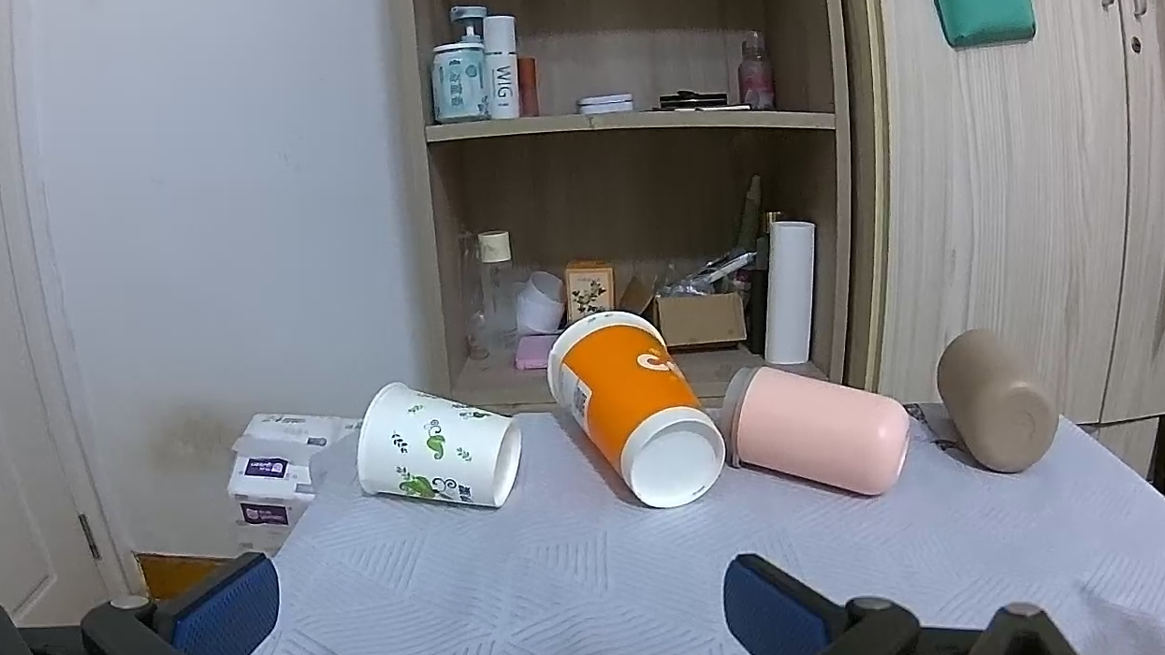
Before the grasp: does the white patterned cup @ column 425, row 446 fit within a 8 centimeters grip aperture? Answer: Yes.
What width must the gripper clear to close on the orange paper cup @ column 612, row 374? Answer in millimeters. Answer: 67 millimeters.
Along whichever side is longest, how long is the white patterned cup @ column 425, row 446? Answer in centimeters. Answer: 9.5 centimeters.
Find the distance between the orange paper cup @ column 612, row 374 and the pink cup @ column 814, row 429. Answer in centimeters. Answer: 12.7 centimeters.
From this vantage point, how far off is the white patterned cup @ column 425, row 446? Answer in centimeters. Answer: 38.6 centimeters.
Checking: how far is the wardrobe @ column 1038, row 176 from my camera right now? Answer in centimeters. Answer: 58.0 centimeters.
